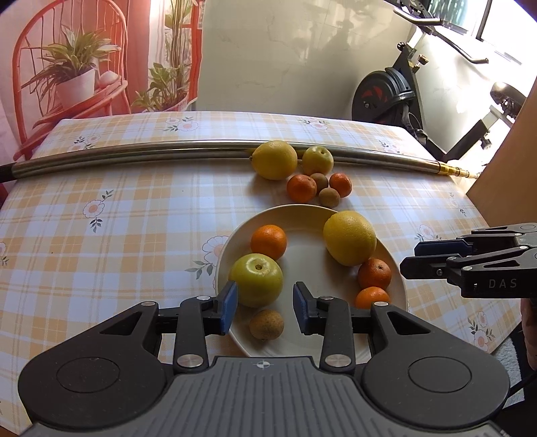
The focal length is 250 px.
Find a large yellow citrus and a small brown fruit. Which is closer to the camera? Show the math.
Large yellow citrus: at (349, 236), depth ≈ 24.2 cm
Small brown fruit: at (266, 324), depth ≈ 19.5 cm
Compare the depths: 19.5 < 24.2
Closer to the camera: small brown fruit
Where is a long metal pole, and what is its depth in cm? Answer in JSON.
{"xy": [133, 159], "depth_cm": 32.1}
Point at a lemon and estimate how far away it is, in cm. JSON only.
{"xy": [274, 159], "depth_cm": 31.6}
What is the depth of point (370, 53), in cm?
121.7
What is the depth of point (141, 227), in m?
0.265
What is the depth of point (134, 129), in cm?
39.1
